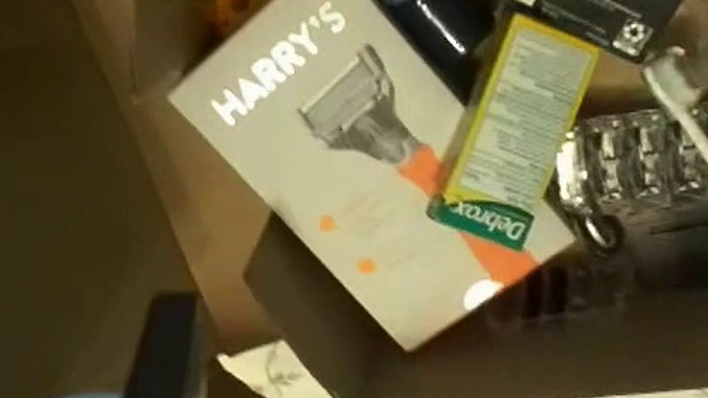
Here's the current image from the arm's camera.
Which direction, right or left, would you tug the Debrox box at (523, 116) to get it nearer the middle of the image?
Left
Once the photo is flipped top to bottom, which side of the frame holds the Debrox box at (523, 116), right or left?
Right
